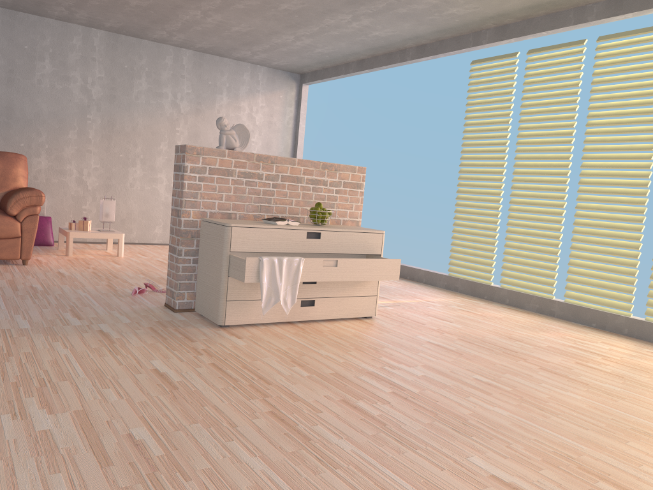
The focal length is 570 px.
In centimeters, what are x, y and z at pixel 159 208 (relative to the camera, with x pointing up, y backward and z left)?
(46, -712, 211)

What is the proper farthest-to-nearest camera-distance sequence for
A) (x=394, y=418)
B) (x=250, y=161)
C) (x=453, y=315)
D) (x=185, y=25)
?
(x=185, y=25) → (x=453, y=315) → (x=250, y=161) → (x=394, y=418)

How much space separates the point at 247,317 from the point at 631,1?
3.56 meters

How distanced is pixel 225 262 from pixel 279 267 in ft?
1.07

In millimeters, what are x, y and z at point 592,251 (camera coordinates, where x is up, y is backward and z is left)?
(-47, -4351, -2048)

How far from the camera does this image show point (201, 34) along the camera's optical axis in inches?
248

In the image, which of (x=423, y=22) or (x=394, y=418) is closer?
(x=394, y=418)

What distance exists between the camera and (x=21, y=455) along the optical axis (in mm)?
1640

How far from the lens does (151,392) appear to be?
2207 mm

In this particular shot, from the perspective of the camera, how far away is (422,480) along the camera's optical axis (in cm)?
170

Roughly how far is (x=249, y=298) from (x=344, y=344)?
634mm

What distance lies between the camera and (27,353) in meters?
2.55

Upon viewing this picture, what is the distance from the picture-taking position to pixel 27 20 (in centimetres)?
608

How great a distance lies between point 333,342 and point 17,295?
83.4 inches

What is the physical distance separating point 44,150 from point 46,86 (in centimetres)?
71

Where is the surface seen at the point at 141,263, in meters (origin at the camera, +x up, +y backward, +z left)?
(-0.18, -5.53, 1.80)

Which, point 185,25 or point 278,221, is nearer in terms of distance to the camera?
point 278,221

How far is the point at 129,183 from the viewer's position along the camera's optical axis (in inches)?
271

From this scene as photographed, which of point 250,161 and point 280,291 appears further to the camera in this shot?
point 250,161

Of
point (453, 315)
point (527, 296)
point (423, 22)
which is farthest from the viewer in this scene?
point (423, 22)

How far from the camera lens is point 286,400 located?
224 centimetres

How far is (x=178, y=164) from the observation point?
3603 mm

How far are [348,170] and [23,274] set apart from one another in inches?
104
